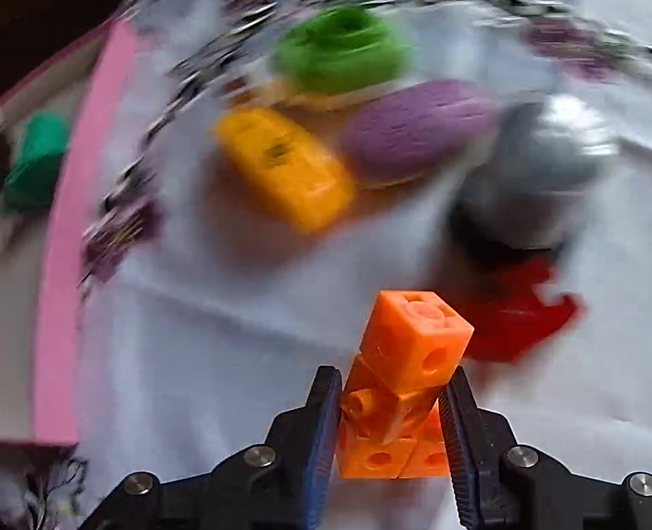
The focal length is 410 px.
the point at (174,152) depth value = 21.6 centimetres
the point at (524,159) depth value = 11.1 centimetres
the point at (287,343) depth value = 16.9 centimetres
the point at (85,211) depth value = 21.9 centimetres
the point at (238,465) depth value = 7.7 centimetres
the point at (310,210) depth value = 16.5 centimetres
